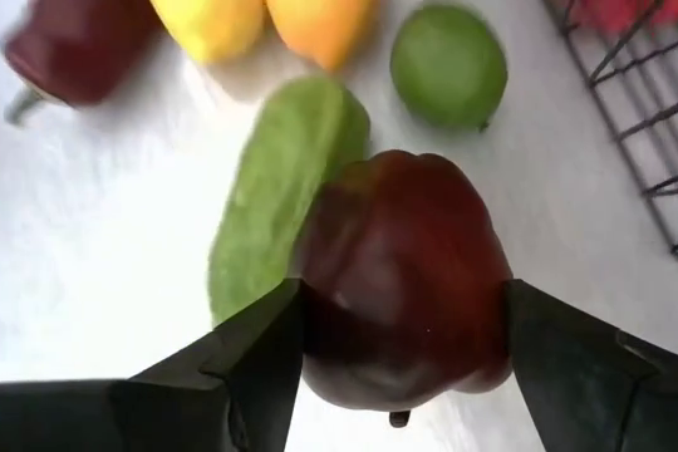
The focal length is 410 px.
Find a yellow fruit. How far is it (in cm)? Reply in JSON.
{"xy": [211, 23], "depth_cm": 16.6}
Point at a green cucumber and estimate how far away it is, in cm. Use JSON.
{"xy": [274, 200], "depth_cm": 15.1}
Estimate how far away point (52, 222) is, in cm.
20.4
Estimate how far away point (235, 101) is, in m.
0.20
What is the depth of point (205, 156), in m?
0.20
